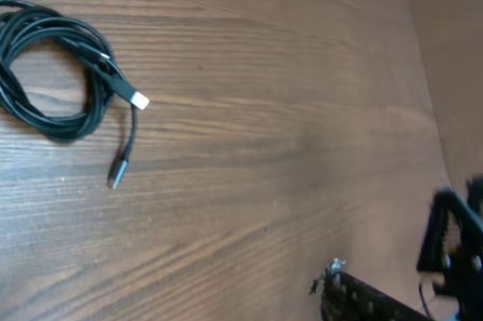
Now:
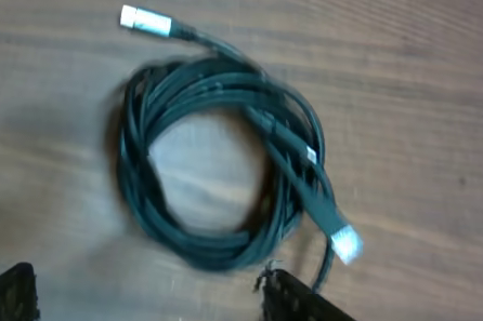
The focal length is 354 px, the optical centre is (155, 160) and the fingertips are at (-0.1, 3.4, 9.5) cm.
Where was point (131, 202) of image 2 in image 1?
[8, 106]
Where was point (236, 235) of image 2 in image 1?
[78, 114]
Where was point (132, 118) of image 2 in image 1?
out of view
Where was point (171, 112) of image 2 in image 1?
[16, 47]
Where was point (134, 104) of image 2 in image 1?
out of view
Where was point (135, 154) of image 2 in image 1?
[2, 70]
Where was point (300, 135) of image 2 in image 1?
[96, 48]
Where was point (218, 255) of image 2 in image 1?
[71, 129]
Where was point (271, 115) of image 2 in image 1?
[76, 40]
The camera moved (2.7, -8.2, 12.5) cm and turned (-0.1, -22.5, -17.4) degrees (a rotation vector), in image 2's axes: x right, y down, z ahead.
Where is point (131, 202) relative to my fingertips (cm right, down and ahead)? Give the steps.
Match in image 1: (8, 106)
Lens distortion: small
With the camera's turn undone = (8, 106) rotated by (0.1, 22.5, 17.4) degrees = (174, 91)
Shift in y = 91 - 202 = -111 px
Pixels from centre = 91 - 160 = -69 px
Depth = (focal length * move down - pixels from centre * move ahead) / shift = (354 * (-8.2) - (-69) * 12.5) / (-111) = (-2902.8 - (-862.5)) / (-111) = -2040.3 / (-111) = 18.4 cm
Right of the camera = (x - centre x) * depth / focal length = (131 - 155) * 18.4 / 354 = -1.2 cm
Down from the camera = (y - centre y) * depth / focal length = (202 - 160) * 18.4 / 354 = 2.2 cm
Offset = (right, down, depth) - fingertips = (-1.2, 2.2, 18.4) - (-0.1, 3.4, 9.5) = (-1.1, -1.2, 8.9) cm
Between the fingers? no
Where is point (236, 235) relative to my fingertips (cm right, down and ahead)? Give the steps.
Match in image 1: (78, 114)
Lens distortion: small
With the camera's turn undone = (78, 114) rotated by (0.1, 22.5, 17.4) degrees = (234, 114)
Shift in y = 114 - 235 = -121 px
Pixels from centre = 114 - 160 = -46 px
Depth = (focal length * move down - pixels from centre * move ahead) / shift = (354 * (-8.2) - (-46) * 12.5) / (-121) = (-2902.8 - (-575)) / (-121) = -2327.8 / (-121) = 19.2 cm
Right of the camera = (x - centre x) * depth / focal length = (236 - 155) * 19.2 / 354 = 4.4 cm
Down from the camera = (y - centre y) * depth / focal length = (235 - 160) * 19.2 / 354 = 4.1 cm
Offset = (right, down, depth) - fingertips = (4.4, 4.1, 19.2) - (-0.1, 3.4, 9.5) = (4.5, 0.7, 9.7) cm
Between the fingers? no
